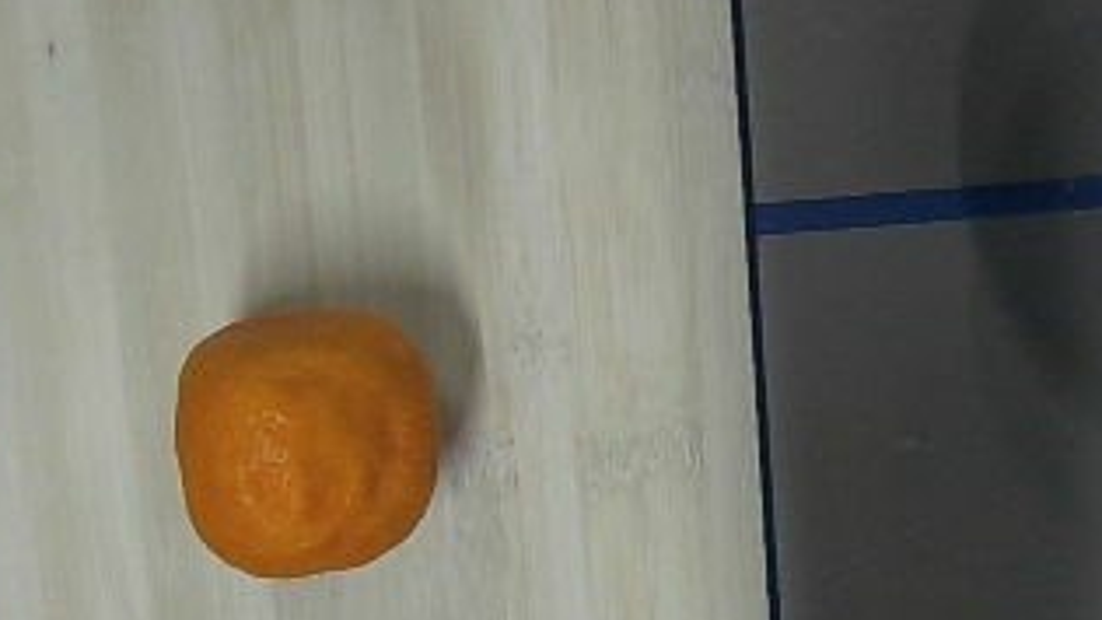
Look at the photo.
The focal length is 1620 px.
With x increasing rightward, is the step dx from the image centre to the orange located at 306,408 positive?
1. yes
2. no
Answer: 2.
With the camera held level facing north, which way from centre lies the orange located at 306,408, east or west?
1. east
2. west
Answer: 2.
